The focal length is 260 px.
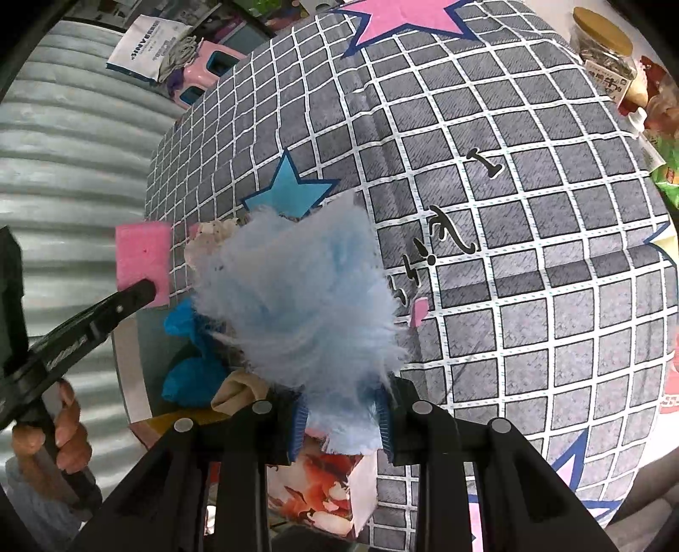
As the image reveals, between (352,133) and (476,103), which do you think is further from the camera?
(352,133)

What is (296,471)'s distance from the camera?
0.570ft

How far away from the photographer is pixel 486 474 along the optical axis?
0.06 m

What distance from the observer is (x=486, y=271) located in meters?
0.17

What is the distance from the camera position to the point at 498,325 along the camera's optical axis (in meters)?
0.16

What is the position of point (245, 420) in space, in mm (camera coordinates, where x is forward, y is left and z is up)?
(73, 31, -42)

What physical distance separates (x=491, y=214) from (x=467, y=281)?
0.176 ft

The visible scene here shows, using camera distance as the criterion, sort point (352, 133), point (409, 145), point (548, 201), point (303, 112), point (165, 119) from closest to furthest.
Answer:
point (548, 201) < point (409, 145) < point (352, 133) < point (303, 112) < point (165, 119)

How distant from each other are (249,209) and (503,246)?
263 millimetres

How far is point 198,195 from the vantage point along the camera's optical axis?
0.34 meters

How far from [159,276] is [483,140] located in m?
0.27

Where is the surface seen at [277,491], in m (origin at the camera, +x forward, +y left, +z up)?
(0.183, 0.059, -0.186)

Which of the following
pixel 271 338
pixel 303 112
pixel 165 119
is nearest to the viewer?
pixel 271 338

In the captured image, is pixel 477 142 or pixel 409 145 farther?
pixel 409 145

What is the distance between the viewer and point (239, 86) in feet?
0.99

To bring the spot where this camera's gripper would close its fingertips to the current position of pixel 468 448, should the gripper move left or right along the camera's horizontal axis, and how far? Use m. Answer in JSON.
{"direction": "right", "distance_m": 0.039}

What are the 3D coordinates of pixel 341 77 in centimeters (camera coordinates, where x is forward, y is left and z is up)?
(22.1, 0.1, 23.6)

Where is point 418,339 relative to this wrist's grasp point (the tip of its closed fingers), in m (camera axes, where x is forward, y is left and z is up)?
(0.063, -0.057, -0.001)

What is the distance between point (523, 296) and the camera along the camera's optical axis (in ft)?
0.51

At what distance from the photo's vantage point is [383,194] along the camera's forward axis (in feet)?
0.68

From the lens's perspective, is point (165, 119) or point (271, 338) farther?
point (165, 119)

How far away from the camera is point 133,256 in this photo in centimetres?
14.8

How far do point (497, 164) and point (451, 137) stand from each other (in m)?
0.04

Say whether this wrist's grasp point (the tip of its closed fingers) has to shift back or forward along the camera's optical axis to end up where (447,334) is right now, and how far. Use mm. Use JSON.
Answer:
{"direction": "forward", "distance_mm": 53}

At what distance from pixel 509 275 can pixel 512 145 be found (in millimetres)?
105

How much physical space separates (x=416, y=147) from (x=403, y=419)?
201 millimetres

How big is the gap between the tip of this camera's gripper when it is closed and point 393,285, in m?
0.09
